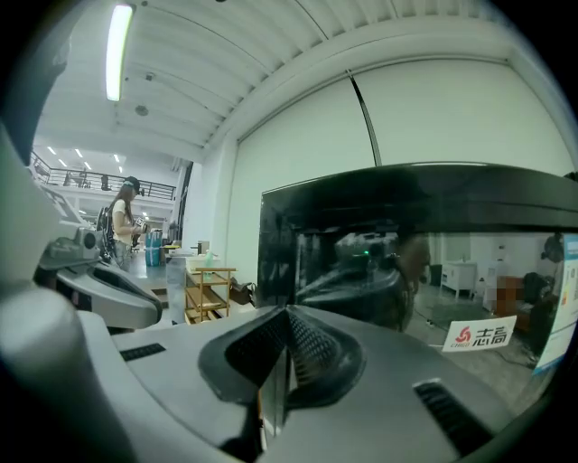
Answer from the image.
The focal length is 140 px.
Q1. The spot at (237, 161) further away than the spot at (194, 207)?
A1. no

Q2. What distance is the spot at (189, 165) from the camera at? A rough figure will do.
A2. Approximately 13 feet.

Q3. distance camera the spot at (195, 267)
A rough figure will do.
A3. 4 feet, roughly.

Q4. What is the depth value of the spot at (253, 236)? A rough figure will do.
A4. 4 feet or so.

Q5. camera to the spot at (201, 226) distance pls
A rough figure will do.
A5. Somewhere near 6 feet.

